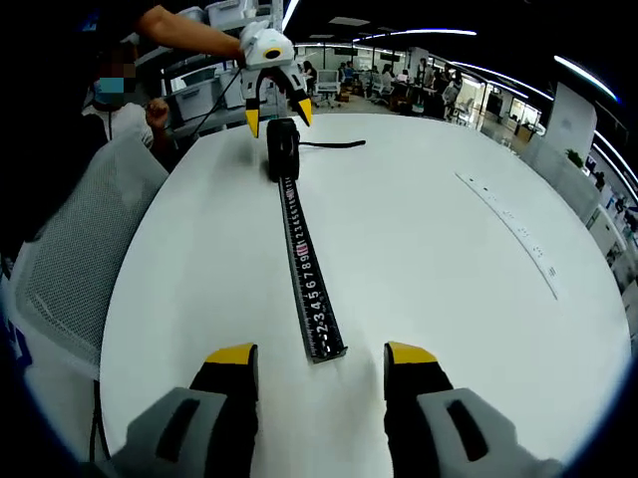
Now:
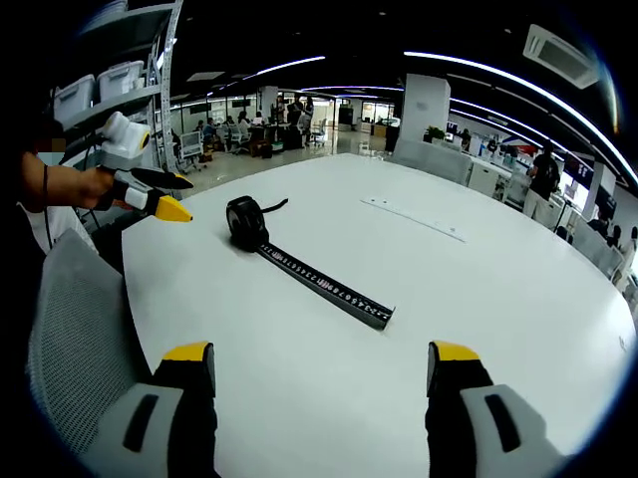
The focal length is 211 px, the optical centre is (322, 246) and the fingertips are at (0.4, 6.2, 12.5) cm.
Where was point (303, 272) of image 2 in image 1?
[296, 223]
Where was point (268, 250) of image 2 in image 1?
[288, 184]
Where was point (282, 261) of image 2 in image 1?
[289, 201]
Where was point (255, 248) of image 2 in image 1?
[278, 178]
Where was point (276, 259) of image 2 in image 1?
[286, 197]
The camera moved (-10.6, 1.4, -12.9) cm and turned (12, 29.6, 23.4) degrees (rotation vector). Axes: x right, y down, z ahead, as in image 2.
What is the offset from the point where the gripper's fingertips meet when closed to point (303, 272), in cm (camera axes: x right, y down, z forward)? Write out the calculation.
Same point in image 1: (296, 223)
Lens distortion: small
Corrected for the turn = (296, 223) rotated by (-12, -29.6, -23.4) degrees = (169, 309)
Parallax in x = 169 - 303 = -134 px
Pixels from centre = 169 - 322 = -153 px
Depth = (focal length × move right - pixels from centre × move ahead) / parallax = (211 × (-10.6) - (-153) × (-12.9)) / (-134) = (-2236.6 - 1973.7) / (-134) = -4210.3 / (-134) = 31.4 cm
Right of the camera = (x - centre x) × depth / focal length = (303 - 322) × 31.4 / 211 = -2.8 cm
Down from the camera = (y - centre y) × depth / focal length = (272 - 246) × 31.4 / 211 = 3.9 cm
From the fingertips = (right, down, depth) - fingertips = (-2.8, 3.9, 31.4) - (0.4, 6.2, 12.5) = (-3.2, -2.3, 18.9) cm
If I closed now, would that point be between the fingertips? no
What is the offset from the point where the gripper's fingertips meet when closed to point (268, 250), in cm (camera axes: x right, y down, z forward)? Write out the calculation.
Same point in image 1: (288, 184)
Lens distortion: small
Corrected for the turn = (288, 184) rotated by (-12, -29.6, -23.4) degrees = (139, 268)
Parallax in x = 139 - 268 = -129 px
Pixels from centre = 139 - 322 = -183 px
Depth = (focal length × move right - pixels from centre × move ahead) / parallax = (211 × (-10.6) - (-183) × (-12.9)) / (-129) = (-2236.6 - 2360.7) / (-129) = -4597.3 / (-129) = 35.6 cm
Right of the camera ≈ -9.3 cm
Down from the camera ≈ 0.7 cm
From the fingertips = (right, down, depth) - fingertips = (-9.3, 0.7, 35.6) - (0.4, 6.2, 12.5) = (-9.7, -5.5, 23.1) cm
If I closed now, would that point be between the fingertips? no
